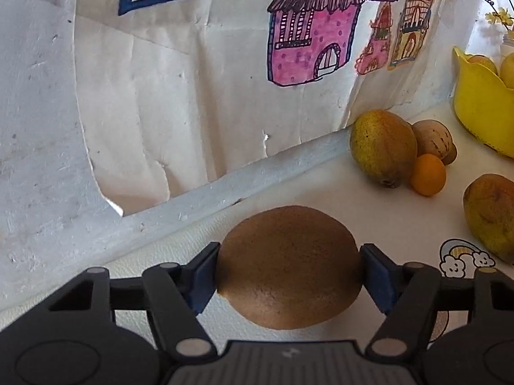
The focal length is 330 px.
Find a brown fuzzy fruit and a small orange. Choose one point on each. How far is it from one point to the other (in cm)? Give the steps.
Brown fuzzy fruit: pixel (289, 269), depth ≈ 11.9 cm
Small orange: pixel (429, 169), depth ≈ 25.5 cm
Difference in the image plane ≈ 11.9 cm
Depth difference = 25.5 − 11.9 = 13.6 cm
Straight-line distance = √(difference in the image plane² + depth difference²) = √(11.9² + 13.6²) = 18.1 cm
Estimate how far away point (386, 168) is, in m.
0.244
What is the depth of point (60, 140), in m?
0.105
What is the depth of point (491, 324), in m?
0.060
